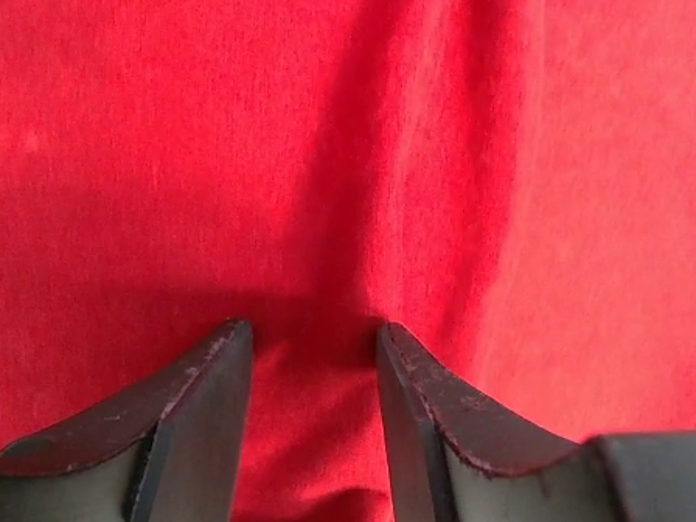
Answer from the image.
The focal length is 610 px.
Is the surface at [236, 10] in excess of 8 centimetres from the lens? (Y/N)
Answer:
Y
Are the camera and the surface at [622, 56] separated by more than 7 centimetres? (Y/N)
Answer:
Y
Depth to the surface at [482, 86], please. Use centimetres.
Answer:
15.3 centimetres
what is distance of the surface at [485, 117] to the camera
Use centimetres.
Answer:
15.5 centimetres
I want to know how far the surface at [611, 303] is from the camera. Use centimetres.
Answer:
20.1 centimetres
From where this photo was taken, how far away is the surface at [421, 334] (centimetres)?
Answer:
16.9 centimetres
